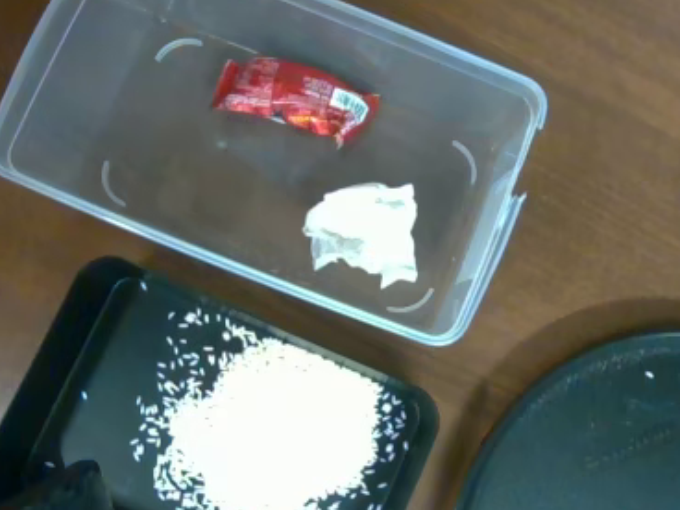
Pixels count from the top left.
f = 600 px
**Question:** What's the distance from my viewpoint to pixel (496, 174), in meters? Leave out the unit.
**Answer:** 0.429

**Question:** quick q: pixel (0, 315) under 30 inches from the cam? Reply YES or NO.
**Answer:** YES

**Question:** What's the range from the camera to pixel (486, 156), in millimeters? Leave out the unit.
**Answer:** 472

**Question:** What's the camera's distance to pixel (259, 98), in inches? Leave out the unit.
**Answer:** 18.1

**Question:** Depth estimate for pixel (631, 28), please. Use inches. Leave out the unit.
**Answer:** 19.5

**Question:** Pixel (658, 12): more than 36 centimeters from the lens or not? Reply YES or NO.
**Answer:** YES

